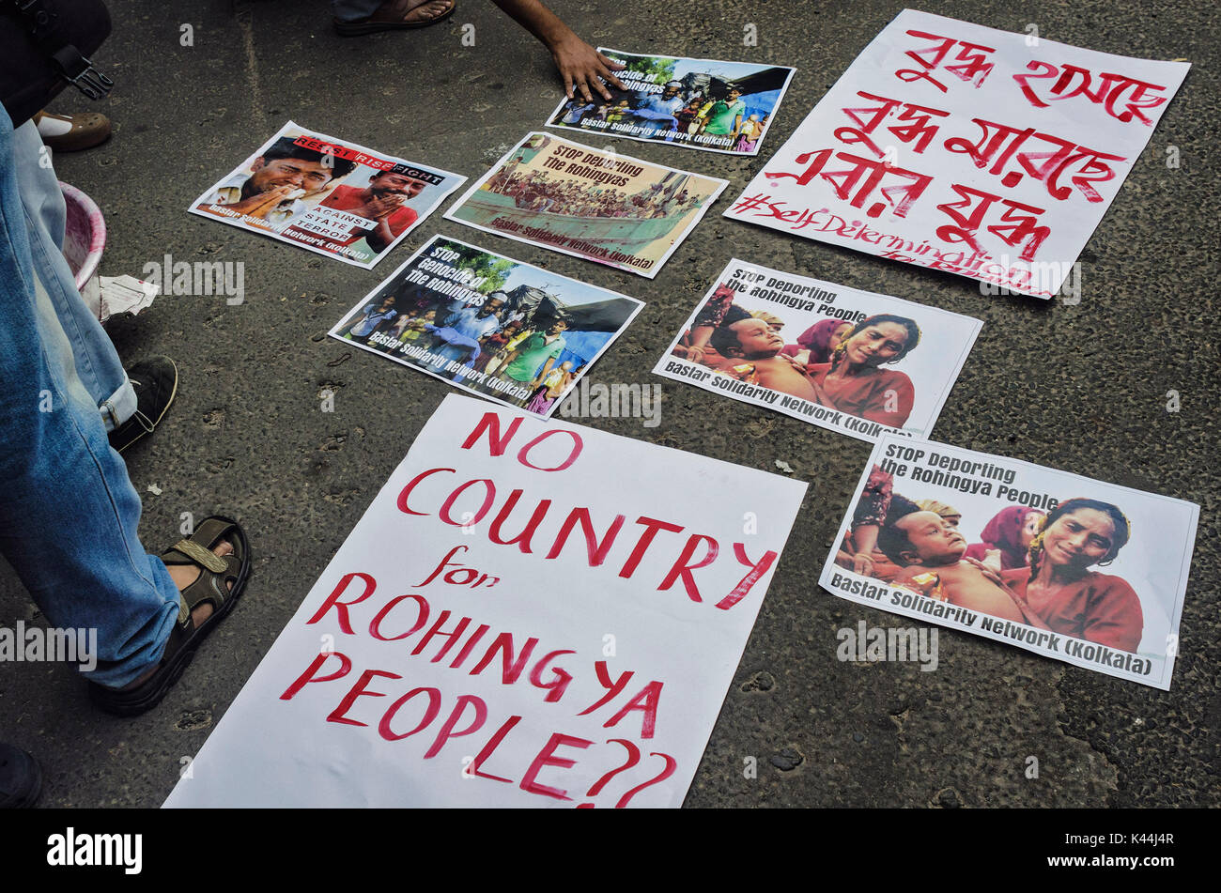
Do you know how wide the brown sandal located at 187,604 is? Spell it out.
Nine centimetres
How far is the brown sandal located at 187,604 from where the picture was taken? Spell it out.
One hundred forty-eight centimetres
